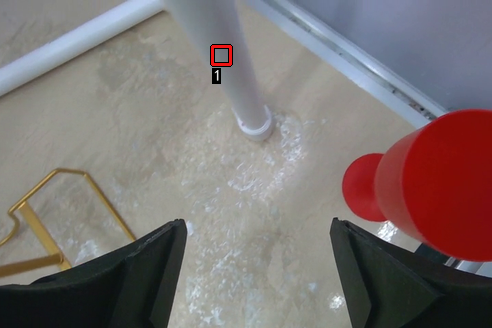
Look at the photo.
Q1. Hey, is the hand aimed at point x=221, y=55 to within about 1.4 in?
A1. no

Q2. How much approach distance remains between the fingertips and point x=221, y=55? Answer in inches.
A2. 2.4 in

